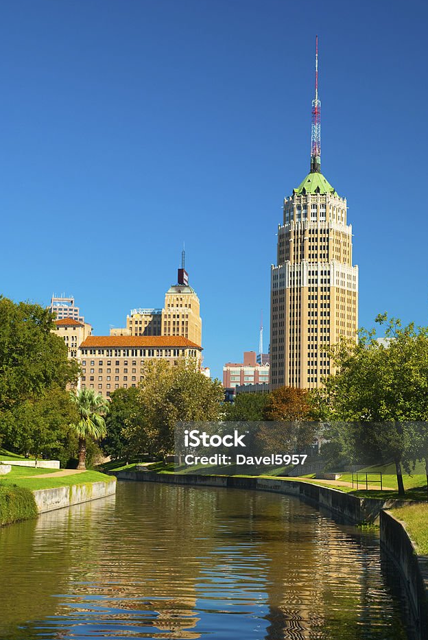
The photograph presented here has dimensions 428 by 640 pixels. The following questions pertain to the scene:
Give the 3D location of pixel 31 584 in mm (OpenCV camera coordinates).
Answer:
(-5456, 7934, 27003)

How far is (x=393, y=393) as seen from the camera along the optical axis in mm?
50088

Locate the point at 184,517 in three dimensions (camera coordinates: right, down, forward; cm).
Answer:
(-186, 1235, 5631)

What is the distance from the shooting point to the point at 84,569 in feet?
102

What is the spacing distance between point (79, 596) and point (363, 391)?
100 ft

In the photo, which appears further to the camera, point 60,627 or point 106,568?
point 106,568

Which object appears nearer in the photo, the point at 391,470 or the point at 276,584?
the point at 276,584

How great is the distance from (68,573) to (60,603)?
6218mm

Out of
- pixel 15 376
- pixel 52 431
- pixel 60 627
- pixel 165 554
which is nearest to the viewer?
pixel 60 627

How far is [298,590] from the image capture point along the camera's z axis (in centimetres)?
2701

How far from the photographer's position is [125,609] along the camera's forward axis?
2322 cm

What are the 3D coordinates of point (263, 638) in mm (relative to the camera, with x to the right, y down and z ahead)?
(1103, 7078, 19940)

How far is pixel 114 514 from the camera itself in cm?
5798

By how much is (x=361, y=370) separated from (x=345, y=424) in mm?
4372

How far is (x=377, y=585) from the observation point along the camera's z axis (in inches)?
1121

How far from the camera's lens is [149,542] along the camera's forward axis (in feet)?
133

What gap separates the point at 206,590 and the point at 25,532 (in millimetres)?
19568

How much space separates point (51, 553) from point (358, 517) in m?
22.3

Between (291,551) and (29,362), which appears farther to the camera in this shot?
(29,362)

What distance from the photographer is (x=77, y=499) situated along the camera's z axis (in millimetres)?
66376

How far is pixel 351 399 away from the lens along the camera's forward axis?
55.8 meters

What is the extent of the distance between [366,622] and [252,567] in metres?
10.6

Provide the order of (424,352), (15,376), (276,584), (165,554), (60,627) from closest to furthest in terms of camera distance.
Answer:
(60,627) → (276,584) → (165,554) → (424,352) → (15,376)
